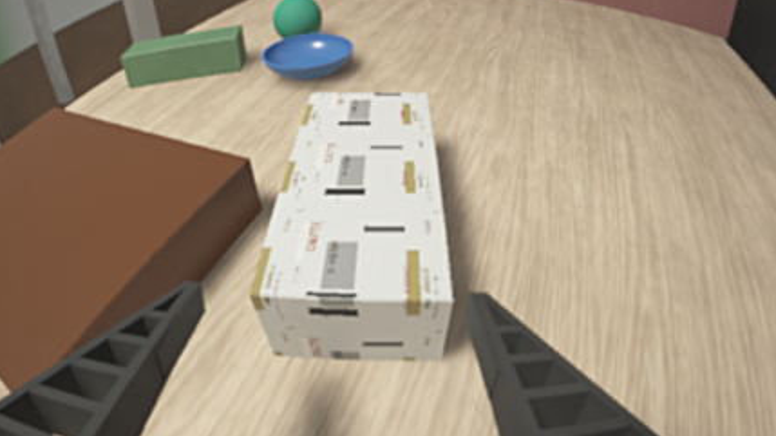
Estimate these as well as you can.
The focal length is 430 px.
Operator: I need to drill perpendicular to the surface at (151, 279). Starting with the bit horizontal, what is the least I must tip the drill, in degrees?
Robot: 0
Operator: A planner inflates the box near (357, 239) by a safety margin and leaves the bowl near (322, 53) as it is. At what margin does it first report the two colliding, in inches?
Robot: 3.9
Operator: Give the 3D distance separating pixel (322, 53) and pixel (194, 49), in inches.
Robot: 5.2
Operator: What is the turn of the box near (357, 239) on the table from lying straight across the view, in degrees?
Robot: 89
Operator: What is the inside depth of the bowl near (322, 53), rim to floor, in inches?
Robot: 0.7
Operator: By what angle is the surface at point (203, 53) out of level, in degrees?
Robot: 89
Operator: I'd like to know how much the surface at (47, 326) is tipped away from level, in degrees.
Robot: 0
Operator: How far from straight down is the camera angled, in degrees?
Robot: 46
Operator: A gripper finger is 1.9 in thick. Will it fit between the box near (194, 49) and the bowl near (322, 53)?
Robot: nope
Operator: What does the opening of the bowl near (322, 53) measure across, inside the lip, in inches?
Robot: 3.3
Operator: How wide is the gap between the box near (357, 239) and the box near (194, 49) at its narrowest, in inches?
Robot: 7.0
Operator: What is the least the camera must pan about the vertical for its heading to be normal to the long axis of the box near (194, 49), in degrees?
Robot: 9
